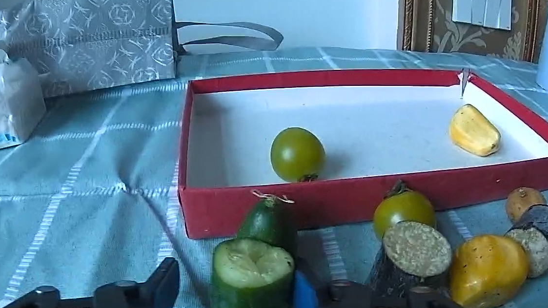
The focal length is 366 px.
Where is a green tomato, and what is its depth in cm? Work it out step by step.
Location: (297, 154)
Opposite edges: (270, 154), (325, 154)
Size in the image = 325 − 270 = 55 px
Real size ≈ 3.5 cm
Depth = focal length × real size ÷ size in the image = 366 × 3.5 ÷ 55 = 23.3 cm
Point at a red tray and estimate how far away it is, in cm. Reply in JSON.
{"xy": [379, 195], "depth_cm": 18.9}
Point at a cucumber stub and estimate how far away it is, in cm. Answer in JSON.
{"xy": [253, 293], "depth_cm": 13.3}
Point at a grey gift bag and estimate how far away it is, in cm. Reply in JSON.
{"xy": [96, 42], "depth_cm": 41.3}
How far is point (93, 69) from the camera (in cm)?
41.1
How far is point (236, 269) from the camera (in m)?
0.138
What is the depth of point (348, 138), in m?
0.292
